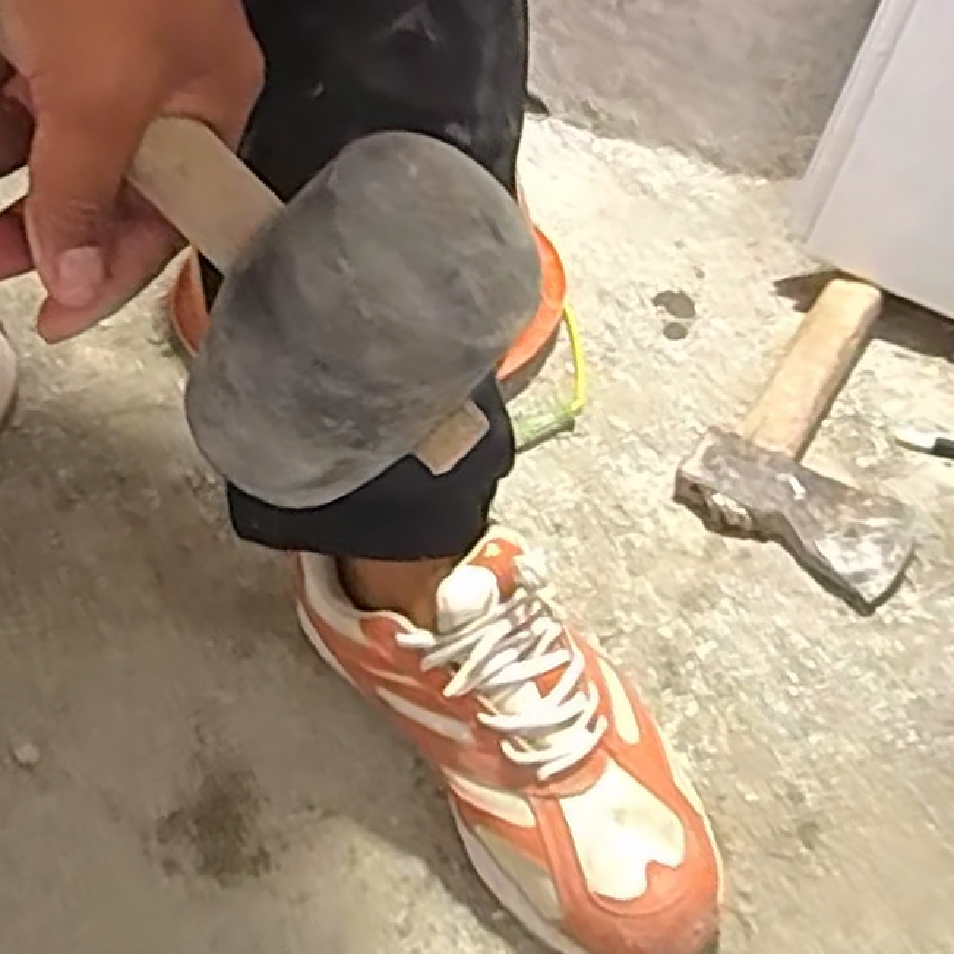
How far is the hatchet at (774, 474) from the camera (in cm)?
70.7
